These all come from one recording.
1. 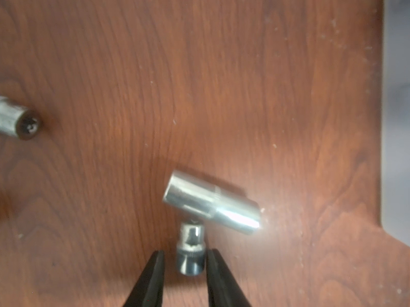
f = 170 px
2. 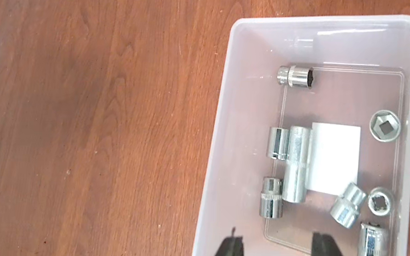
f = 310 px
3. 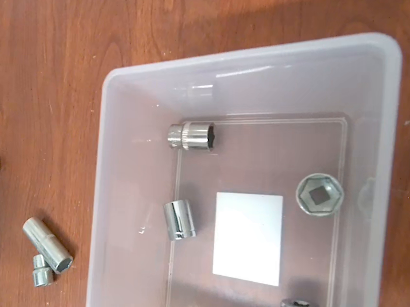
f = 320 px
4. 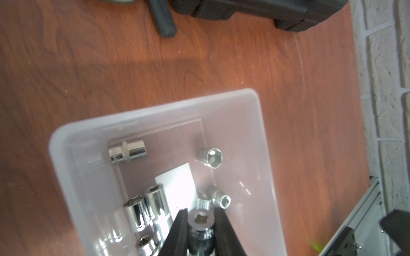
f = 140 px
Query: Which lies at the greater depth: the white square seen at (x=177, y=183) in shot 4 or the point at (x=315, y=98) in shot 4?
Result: point at (x=315, y=98) in shot 4
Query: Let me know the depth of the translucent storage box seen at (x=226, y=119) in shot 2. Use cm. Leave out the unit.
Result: 19.2
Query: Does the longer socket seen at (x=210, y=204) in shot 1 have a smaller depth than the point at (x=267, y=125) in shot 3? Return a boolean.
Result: true
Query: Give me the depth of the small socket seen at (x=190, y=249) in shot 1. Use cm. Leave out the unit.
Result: 9.1
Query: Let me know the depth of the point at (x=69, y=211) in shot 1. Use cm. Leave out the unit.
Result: 8.9
